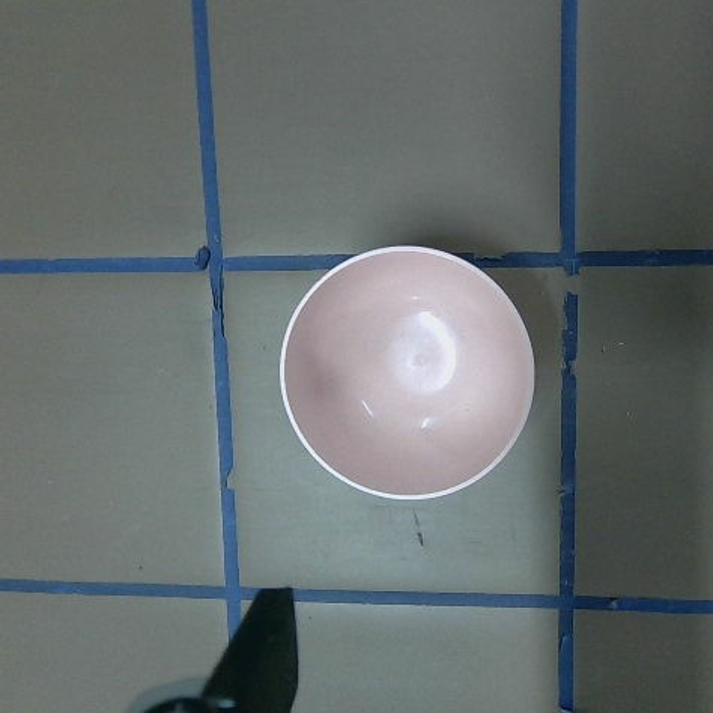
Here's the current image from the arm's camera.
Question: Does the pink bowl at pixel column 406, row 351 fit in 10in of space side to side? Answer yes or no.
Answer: Yes.

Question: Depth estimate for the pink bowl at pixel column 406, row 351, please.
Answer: 46.6cm.

